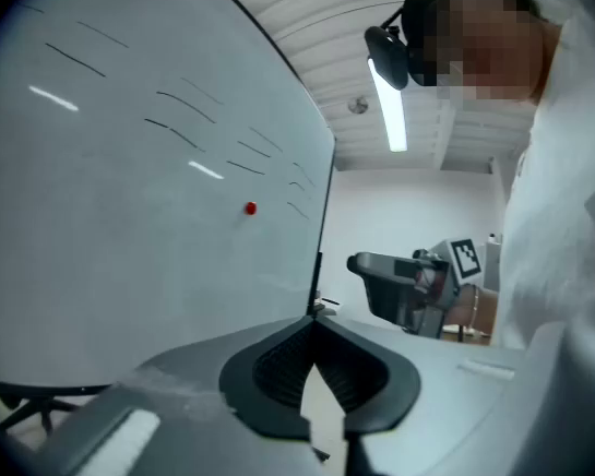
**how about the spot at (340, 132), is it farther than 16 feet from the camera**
No

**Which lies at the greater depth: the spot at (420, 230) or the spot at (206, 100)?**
The spot at (420, 230)

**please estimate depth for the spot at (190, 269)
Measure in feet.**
1.0 feet

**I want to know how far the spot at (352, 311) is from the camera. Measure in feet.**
7.4 feet

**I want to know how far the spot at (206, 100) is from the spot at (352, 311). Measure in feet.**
8.6 feet

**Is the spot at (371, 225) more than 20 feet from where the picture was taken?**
No

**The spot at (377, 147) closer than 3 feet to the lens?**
No

